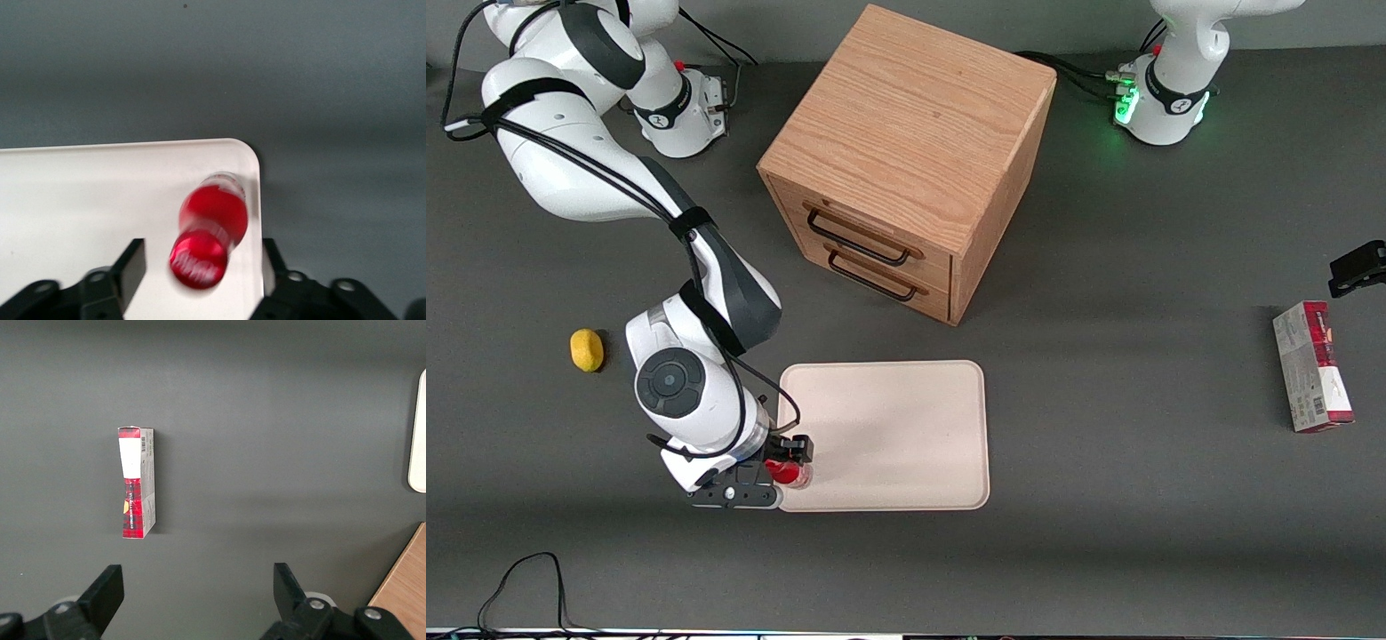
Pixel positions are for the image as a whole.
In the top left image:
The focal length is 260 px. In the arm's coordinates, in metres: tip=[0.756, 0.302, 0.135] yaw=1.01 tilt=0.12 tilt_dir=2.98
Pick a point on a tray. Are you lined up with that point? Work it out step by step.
Tray: at (99, 193)
Spot straight below the gripper: (200, 248)
Offset right in the picture ~ -0.134 m
Offset up in the picture ~ 0.015 m
Picture right, in the arm's axes = (cos(yaw), sin(yaw)) = (cos(1.01), sin(1.01)) = (0.532, 0.847)
Picture up, in the arm's axes = (-sin(yaw), cos(yaw)) = (-0.847, 0.532)
Move = offset right * picture right + offset up * picture up = -0.134 * (0.532, 0.847) + 0.015 * (-0.847, 0.532) = (-0.084, -0.106) m
Goal = tip + move = (0.756, 0.302) + (-0.084, -0.106) = (0.672, 0.196) m
Length of the move = sqrt((-0.084)**2 + (-0.106)**2) = 0.135 m
Lined up (within 0.02 m)? 0.135 >= 0.02, so no
